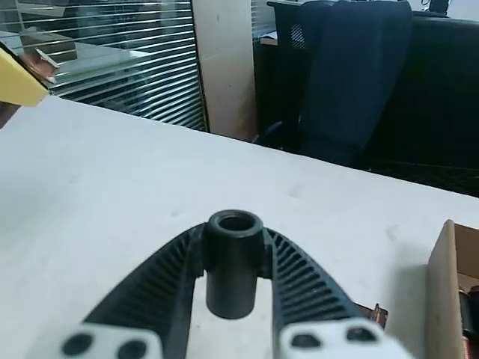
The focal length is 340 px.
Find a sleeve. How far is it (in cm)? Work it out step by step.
Location: (233, 270)
Edge pixels: (223, 318), (239, 210)
Size in the image = √((239 - 223)² + (318 - 210)²) = 109 px
Real size ≈ 4.2 cm
Depth = focal length × real size / size in the image = 340 × 4.2 / 109 = 13.1 cm
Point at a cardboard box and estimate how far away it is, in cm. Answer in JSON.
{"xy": [450, 300], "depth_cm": 21.4}
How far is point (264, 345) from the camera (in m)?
0.231
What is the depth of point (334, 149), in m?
0.507
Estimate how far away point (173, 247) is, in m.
0.115
